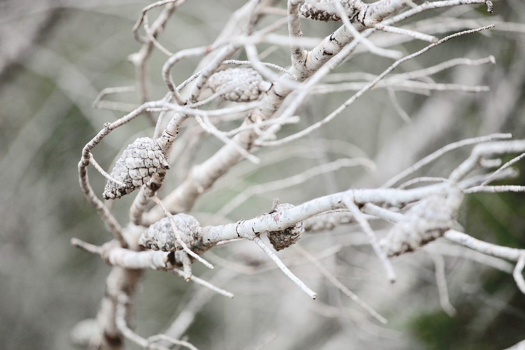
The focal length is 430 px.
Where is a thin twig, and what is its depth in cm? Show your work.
Pixel: (365, 90)
Edge pixels: (258, 144), (493, 24)
Apparent size = sqrt((493 - 258)**2 + (144 - 24)**2) = 264 px
Physical size ~ 22.0 cm
Depth = focal length * physical size / apparent size = 430 * 22.0 / 264 = 35.8 cm
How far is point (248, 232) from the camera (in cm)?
33.5
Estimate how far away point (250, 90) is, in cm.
39.4
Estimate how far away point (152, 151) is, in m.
0.337
